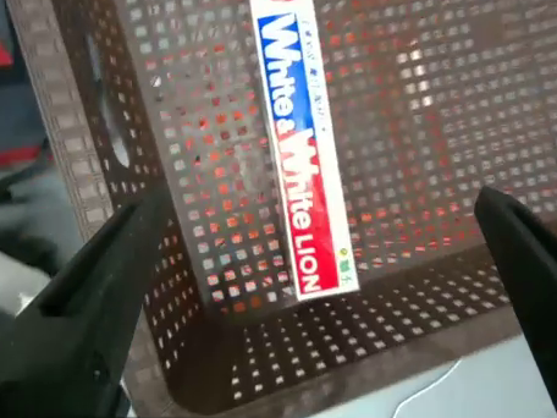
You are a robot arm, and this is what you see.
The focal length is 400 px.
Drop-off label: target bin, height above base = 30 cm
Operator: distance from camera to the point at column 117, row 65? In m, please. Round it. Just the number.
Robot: 0.24
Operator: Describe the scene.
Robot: A brown perforated plastic basket holds a long, narrow White & White Lion toothpaste box in blue, red and white. Dark gripper fingers show at the left and right edges. Some blurry items and a pale surface are visible outside the basket.
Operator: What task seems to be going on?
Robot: The gripper seems to be picking up or placing a toothpaste box in a basket.
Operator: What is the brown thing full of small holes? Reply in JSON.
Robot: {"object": "plastic basket"}
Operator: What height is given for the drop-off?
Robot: The drop-off height is given as 30 cm.
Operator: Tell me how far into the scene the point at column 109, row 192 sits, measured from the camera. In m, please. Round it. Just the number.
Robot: 0.18
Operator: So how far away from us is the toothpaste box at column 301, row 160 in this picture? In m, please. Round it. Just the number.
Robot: 0.22
